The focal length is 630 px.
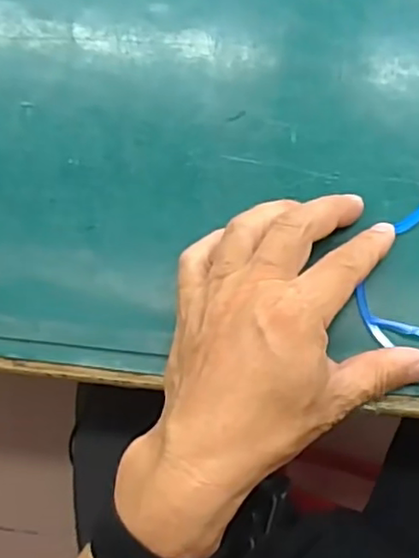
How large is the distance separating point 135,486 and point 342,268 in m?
0.138

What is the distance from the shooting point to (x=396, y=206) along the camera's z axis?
0.344 m

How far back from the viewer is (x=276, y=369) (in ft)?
0.905

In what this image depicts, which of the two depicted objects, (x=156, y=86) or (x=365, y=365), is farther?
(x=156, y=86)

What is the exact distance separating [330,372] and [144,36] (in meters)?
0.226

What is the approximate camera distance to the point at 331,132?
0.355 meters

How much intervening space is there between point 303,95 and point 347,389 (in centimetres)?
17.1

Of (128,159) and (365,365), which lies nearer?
(365,365)

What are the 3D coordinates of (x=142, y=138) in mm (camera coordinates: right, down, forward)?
(-36, -79, 371)

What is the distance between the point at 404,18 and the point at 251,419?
0.830 ft

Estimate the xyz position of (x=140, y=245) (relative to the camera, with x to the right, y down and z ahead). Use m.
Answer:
(-0.036, -0.018, 0.359)

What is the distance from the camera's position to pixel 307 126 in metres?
0.358

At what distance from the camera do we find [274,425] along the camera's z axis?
277 mm

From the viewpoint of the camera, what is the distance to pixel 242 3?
1.243ft

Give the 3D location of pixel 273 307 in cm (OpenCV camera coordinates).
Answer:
(2.9, 1.3, 28.3)

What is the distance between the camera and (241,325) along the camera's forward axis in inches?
11.33

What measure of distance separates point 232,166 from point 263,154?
0.019 metres

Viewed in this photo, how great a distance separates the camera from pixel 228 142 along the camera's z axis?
36.6 centimetres

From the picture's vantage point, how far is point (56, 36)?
39.1 cm

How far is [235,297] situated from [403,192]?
0.120m
